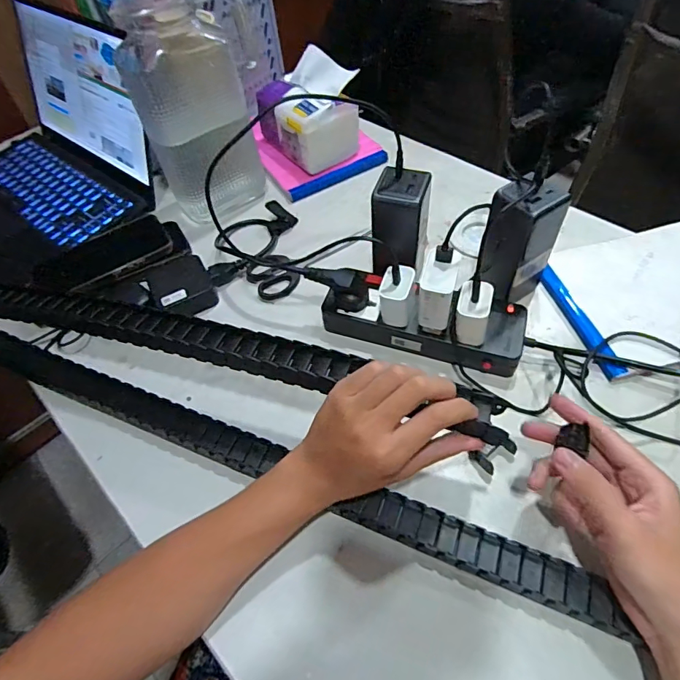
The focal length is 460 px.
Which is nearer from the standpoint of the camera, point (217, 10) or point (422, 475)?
point (422, 475)

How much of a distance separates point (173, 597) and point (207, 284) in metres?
0.322

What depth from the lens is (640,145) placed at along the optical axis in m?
0.746

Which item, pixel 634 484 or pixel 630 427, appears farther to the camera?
pixel 630 427

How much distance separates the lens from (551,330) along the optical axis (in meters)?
0.489

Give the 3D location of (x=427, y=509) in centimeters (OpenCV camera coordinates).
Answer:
(6.9, 13.0, 37.7)

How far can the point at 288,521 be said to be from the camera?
340 mm

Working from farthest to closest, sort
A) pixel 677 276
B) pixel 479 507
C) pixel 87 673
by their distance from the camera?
pixel 677 276 → pixel 479 507 → pixel 87 673

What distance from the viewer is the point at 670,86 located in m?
0.665

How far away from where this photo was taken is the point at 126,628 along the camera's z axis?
12.41 inches

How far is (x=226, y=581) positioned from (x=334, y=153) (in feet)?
1.732

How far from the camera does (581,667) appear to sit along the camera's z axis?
329 millimetres

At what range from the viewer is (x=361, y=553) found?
37.9 centimetres

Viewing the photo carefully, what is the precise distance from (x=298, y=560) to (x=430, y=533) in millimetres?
105

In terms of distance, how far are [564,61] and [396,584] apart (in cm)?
97.2

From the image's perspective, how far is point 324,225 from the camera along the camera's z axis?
0.616 meters

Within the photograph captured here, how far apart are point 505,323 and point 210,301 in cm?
32.4

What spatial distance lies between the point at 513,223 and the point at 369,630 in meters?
0.349

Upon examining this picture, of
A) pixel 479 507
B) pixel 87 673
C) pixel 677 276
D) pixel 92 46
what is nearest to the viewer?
pixel 87 673

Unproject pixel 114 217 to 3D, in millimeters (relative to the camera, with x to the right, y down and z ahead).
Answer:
(-312, -172, 624)

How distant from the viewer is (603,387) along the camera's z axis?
1.438 feet

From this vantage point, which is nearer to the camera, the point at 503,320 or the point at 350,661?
the point at 350,661

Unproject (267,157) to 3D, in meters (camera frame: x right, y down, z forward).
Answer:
(-0.112, -0.282, 0.683)
